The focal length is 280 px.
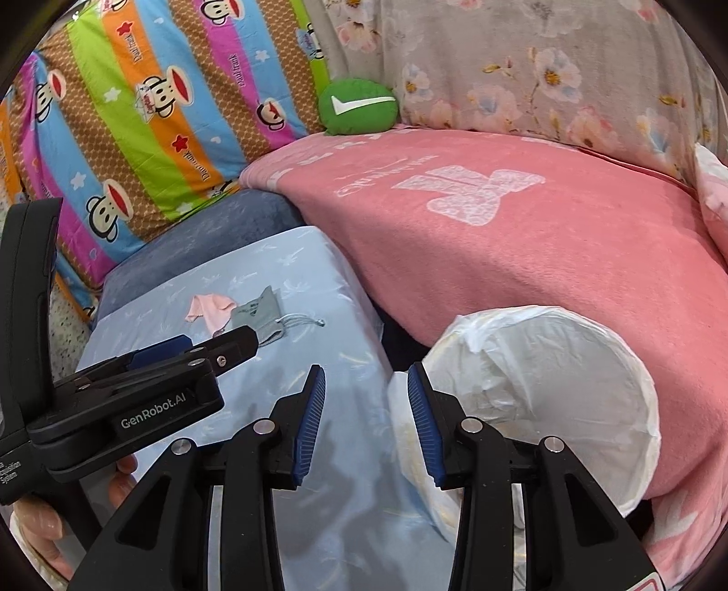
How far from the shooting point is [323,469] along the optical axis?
203 mm

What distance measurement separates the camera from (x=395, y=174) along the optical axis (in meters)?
0.550

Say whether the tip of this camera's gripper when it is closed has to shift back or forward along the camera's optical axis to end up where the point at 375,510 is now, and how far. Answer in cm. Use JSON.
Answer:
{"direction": "forward", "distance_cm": 4.2}

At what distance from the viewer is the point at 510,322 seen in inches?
10.50

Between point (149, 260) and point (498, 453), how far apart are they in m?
0.970

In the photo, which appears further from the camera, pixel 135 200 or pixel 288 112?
pixel 288 112

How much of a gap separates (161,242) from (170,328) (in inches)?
24.86

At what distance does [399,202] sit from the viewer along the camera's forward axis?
42.9 cm

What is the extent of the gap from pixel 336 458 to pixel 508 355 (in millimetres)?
216

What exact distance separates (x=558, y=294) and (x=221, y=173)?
113.7 cm

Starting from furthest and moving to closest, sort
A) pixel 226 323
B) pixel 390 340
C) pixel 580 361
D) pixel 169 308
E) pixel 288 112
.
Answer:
pixel 288 112, pixel 390 340, pixel 169 308, pixel 226 323, pixel 580 361

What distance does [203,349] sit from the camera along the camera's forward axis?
11.1 cm

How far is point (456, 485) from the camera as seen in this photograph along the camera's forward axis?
0.217 ft

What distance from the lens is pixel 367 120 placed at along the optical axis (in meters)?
1.006

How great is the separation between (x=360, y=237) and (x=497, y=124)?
709 millimetres

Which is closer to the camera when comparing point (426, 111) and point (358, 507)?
point (358, 507)

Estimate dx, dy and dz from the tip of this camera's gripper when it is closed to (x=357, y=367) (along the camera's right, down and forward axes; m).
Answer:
(-0.009, 0.024, 0.147)

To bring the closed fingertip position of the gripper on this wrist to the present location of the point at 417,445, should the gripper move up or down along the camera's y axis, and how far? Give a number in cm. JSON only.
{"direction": "down", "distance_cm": 6.3}

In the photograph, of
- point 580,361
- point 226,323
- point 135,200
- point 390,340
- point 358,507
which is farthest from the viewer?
point 135,200

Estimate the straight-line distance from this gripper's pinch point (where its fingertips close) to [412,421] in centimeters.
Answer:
9.4

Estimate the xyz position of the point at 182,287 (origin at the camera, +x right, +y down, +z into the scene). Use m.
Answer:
(-0.367, -0.037, 0.479)

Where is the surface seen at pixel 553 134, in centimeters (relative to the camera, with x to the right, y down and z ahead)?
(58.3, -53.5, 61.3)

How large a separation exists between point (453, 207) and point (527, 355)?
0.236 m

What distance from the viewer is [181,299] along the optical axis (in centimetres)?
44.5

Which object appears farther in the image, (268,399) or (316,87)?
(316,87)

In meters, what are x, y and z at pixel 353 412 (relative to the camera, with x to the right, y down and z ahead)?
(-0.011, 0.095, 0.239)

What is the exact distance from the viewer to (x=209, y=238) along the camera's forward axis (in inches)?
27.25
